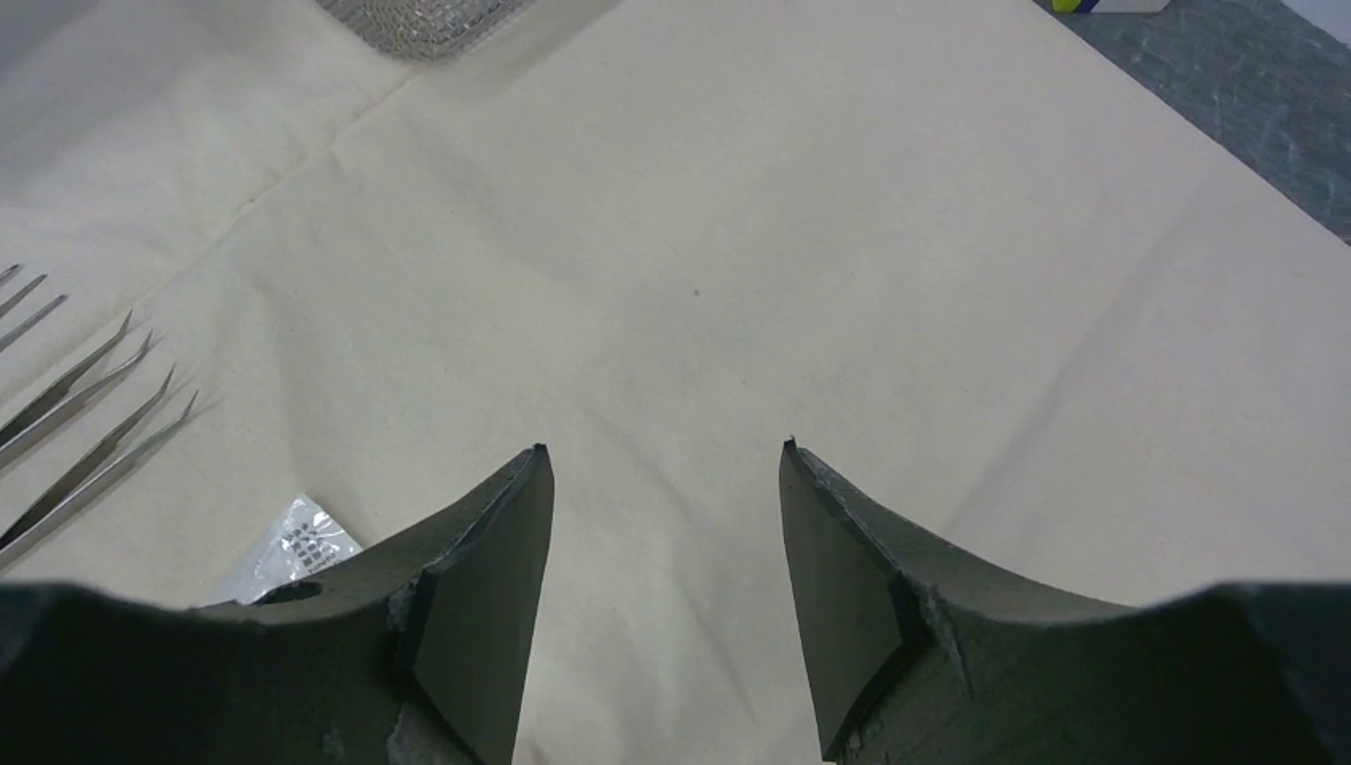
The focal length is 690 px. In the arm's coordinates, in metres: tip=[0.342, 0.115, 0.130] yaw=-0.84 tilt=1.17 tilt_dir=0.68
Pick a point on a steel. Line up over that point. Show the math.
Steel: pixel (977, 668)
Where the gripper would land: (636, 512)
Error right in the image ≈ 0.017 m
Error up in the image ≈ -0.031 m
Image right, in the arm's axes = (cos(yaw), sin(yaw)) = (cos(-0.84), sin(-0.84)) = (0.667, -0.745)
Image up, in the arm's axes = (-sin(yaw), cos(yaw)) = (0.745, 0.667)
Move = error right · image right + error up · image up = 0.017 · (0.667, -0.745) + (-0.031) · (0.745, 0.667) = (-0.012, -0.033) m
New position = tip + move = (0.342, 0.115) + (-0.012, -0.033) = (0.330, 0.082) m
Length of the move = √((-0.012)² + (-0.033)²) = 0.035 m
Lined up before moving (within 0.02 m)? 0.035 ≥ 0.02, so no
